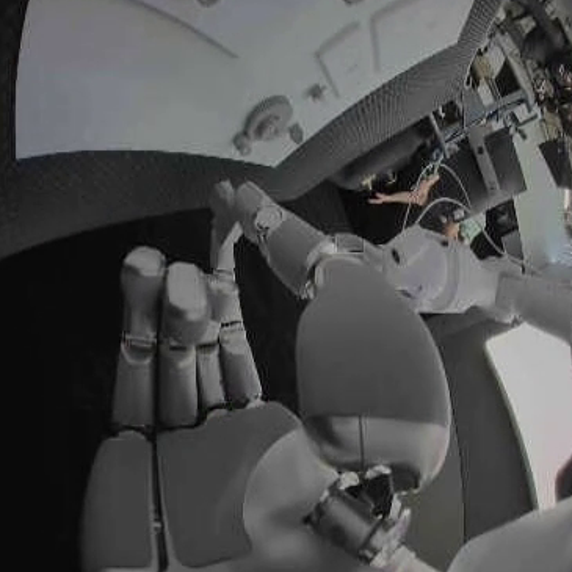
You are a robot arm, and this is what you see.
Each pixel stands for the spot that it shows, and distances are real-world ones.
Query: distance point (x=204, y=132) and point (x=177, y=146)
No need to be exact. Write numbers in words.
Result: Thirty-one millimetres
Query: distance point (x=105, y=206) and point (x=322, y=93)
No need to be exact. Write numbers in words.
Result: Two hundred eighty-seven millimetres
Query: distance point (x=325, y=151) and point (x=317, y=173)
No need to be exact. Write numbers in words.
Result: One hundred seventy-two millimetres
